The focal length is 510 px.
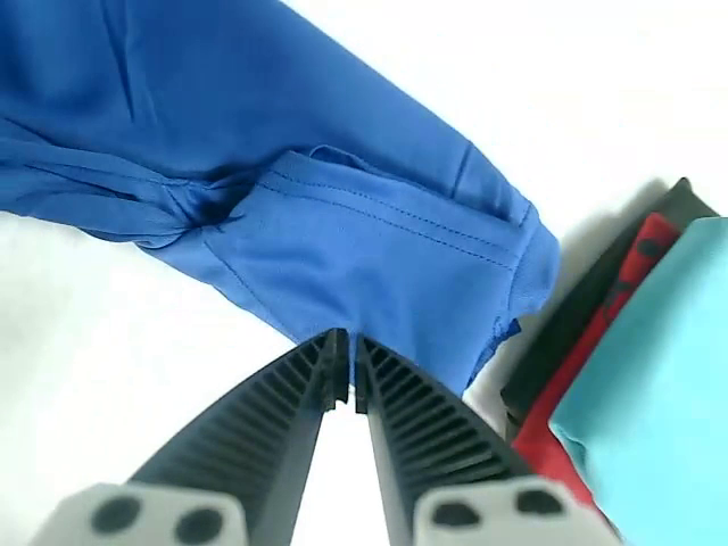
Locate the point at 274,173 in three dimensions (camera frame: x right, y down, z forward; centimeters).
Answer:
(-4.1, -4.1, 21.0)

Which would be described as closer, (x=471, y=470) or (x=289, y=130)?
(x=471, y=470)

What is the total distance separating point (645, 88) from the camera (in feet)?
0.827

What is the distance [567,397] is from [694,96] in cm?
17.4

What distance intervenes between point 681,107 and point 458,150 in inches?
4.77

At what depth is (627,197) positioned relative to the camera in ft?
0.835

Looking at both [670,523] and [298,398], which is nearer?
[298,398]

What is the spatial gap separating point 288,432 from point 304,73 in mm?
168

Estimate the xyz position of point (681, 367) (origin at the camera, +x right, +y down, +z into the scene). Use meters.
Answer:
(0.119, 0.037, 0.201)

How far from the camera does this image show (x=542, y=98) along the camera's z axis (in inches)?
9.50

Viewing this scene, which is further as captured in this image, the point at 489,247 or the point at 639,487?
the point at 489,247

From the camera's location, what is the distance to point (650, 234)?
0.236 m

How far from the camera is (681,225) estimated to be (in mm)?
238

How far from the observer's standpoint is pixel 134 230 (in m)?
0.203

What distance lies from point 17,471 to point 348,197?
6.79 inches

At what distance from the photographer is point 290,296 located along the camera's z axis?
213 millimetres

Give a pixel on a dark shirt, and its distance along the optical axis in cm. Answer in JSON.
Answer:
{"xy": [592, 303], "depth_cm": 23.7}

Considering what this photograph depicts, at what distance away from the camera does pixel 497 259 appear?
228mm
